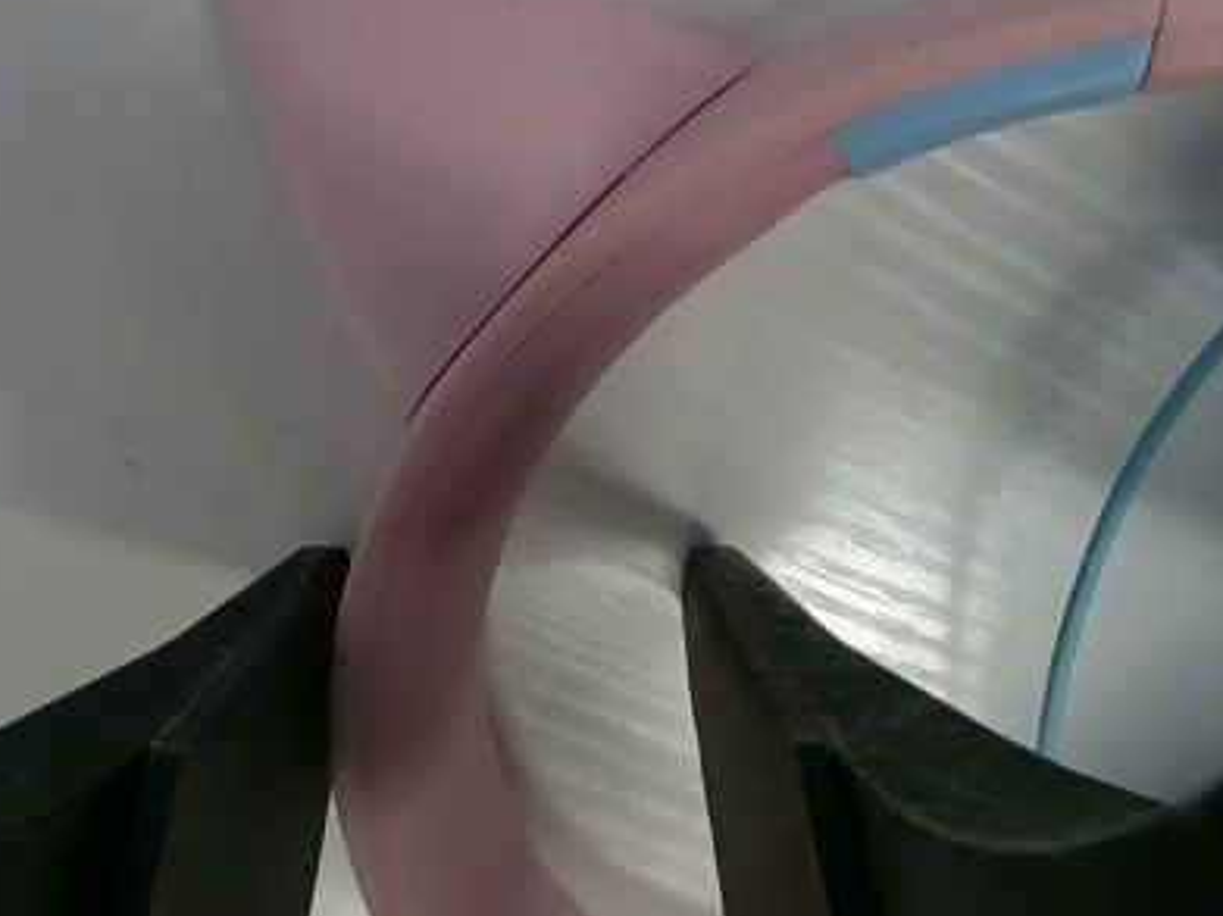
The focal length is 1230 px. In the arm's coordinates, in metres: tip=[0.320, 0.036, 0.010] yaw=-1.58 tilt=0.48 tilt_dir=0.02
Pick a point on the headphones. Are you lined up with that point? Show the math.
Headphones: pixel (617, 148)
Spot straight below the gripper: (511, 566)
Offset right in the image ≈ 0.013 m
Offset up in the image ≈ 0.051 m
Image right, in the arm's axes = (cos(yaw), sin(yaw)) = (cos(-1.58), sin(-1.58)) = (-0.009, -1.000)
Image up, in the arm's axes = (-sin(yaw), cos(yaw)) = (1.000, -0.009)
Move = offset right × image right + offset up × image up = 0.013 × (-0.009, -1.000) + 0.051 × (1.000, -0.009) = (0.051, -0.013) m
Goal = tip + move = (0.320, 0.036) + (0.051, -0.013) = (0.371, 0.023) m
Length of the move = √(0.051² + (-0.013)²) = 0.053 m
Lined up (within 0.02 m)? 0.053 ≥ 0.02, so no
